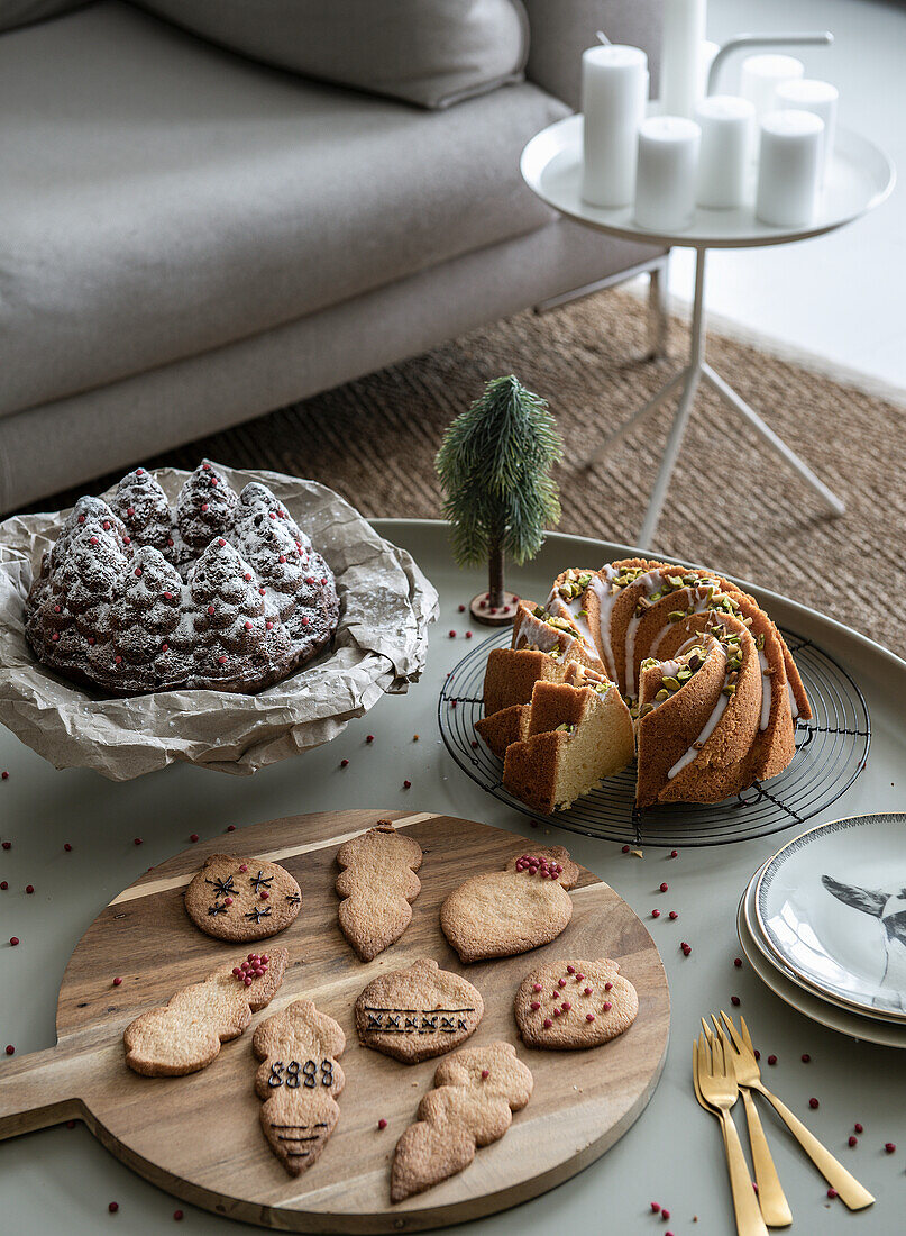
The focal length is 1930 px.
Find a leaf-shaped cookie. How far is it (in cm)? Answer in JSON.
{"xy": [376, 888], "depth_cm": 120.7}
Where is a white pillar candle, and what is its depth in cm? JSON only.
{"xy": [612, 121], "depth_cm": 183.8}
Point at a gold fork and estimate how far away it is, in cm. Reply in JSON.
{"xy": [758, 1147], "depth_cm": 107.6}
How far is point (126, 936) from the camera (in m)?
1.19
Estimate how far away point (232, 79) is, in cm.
216.7
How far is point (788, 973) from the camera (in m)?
1.14
